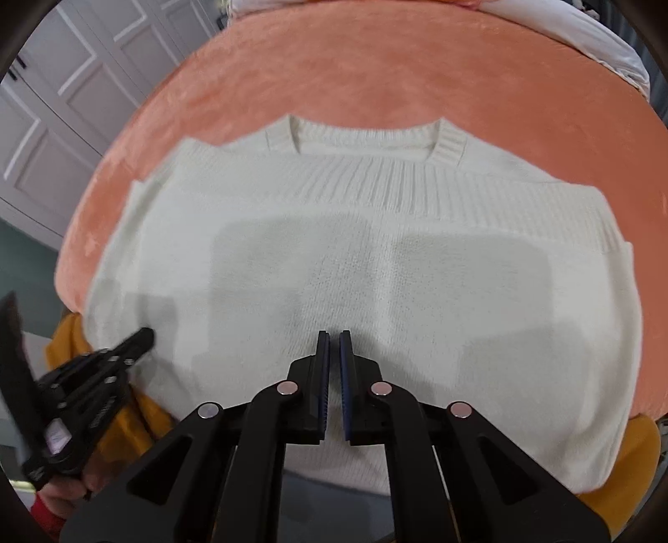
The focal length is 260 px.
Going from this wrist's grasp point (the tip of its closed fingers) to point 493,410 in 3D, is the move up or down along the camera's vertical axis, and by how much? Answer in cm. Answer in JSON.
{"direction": "down", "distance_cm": 3.3}

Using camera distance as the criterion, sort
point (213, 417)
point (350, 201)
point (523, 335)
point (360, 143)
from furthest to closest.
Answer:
point (360, 143) > point (350, 201) > point (523, 335) > point (213, 417)

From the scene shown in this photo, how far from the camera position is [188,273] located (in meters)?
0.159

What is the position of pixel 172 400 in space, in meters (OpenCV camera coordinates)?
(-0.104, 0.081, 0.124)

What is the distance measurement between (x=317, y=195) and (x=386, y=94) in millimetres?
157

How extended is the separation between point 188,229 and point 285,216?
9.2 centimetres

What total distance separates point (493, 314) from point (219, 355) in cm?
15.1

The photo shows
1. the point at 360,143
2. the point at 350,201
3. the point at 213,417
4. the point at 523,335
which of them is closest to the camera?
the point at 213,417

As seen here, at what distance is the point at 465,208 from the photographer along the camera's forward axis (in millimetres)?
135

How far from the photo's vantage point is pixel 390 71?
0.225 m

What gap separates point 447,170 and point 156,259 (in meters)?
0.238

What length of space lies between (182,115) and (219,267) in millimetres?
299

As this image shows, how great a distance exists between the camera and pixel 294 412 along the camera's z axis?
69 millimetres

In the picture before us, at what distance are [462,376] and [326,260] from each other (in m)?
0.092

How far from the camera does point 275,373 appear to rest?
0.120 meters

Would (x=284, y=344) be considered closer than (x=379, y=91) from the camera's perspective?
Yes

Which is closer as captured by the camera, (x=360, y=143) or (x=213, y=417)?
(x=213, y=417)

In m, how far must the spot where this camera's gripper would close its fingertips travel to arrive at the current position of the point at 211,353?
0.075

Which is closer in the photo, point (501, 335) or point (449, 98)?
point (501, 335)

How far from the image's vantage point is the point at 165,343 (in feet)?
0.469

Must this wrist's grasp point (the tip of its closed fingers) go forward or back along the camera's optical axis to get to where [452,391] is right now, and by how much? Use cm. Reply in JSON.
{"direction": "back", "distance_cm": 2.3}

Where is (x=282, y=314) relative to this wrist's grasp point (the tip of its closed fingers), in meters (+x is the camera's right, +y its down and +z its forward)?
(-0.029, -0.015, 0.002)

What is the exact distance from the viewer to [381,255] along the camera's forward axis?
0.131 m

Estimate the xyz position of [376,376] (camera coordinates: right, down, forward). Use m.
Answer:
(0.014, 0.036, 0.085)

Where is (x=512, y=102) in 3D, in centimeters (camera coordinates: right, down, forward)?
(20.6, -19.9, 19.4)

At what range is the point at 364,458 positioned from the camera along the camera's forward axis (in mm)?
104

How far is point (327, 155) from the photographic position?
7.12 inches
